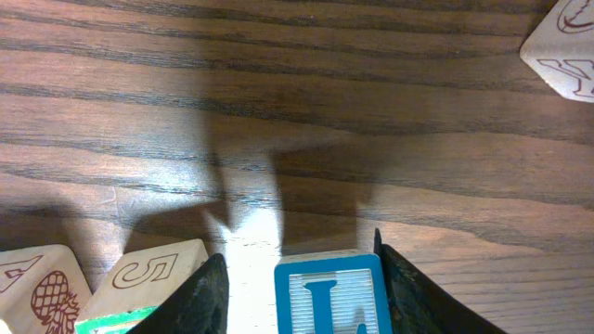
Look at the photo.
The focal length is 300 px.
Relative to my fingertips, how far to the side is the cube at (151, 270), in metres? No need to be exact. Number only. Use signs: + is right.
-0.04
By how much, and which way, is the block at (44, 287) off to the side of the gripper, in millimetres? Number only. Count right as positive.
-77
